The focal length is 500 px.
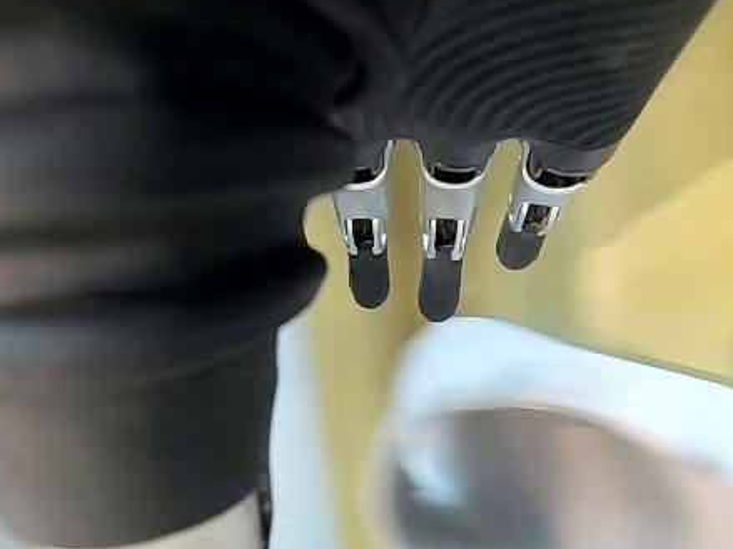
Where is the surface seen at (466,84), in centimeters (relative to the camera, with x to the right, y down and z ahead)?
(1.2, -2.3, 6.3)

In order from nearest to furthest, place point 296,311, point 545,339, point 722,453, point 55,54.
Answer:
1. point 55,54
2. point 296,311
3. point 722,453
4. point 545,339

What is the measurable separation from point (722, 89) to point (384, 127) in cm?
13.0

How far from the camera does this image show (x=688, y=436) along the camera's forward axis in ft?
0.536

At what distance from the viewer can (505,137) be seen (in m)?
0.077

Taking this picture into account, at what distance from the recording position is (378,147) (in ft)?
0.320

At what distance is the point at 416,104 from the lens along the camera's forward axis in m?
0.067

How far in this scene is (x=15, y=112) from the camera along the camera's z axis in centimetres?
4.0

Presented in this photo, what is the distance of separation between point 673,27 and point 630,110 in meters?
0.016

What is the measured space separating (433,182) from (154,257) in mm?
97

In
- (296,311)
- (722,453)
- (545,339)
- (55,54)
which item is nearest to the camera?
(55,54)

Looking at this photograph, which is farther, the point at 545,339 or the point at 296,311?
the point at 545,339

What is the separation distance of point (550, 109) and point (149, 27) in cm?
5.2

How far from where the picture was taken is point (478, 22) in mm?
52

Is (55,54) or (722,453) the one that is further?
(722,453)

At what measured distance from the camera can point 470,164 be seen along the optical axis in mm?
119

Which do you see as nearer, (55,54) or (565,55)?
(55,54)

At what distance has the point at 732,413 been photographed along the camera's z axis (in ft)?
0.534

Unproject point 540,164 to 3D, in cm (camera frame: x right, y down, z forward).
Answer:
(3.9, -2.5, 11.4)

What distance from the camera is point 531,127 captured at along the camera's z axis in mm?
76

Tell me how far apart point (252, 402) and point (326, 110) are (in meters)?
0.034

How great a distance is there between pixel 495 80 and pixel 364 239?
84 mm

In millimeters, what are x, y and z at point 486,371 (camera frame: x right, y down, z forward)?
(55, 44, 223)
